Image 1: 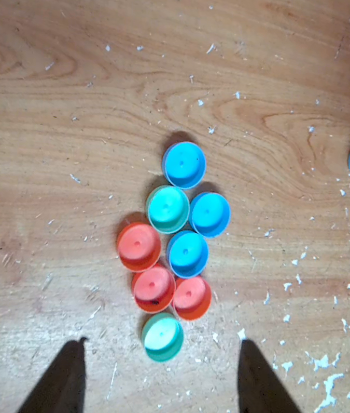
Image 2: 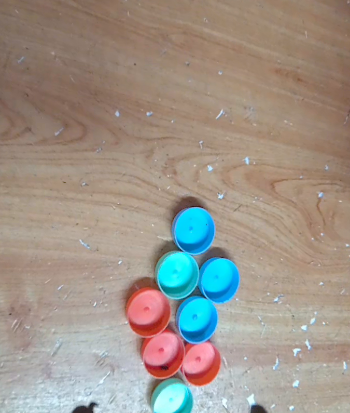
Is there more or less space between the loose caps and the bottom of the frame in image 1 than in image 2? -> more
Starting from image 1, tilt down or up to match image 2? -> up
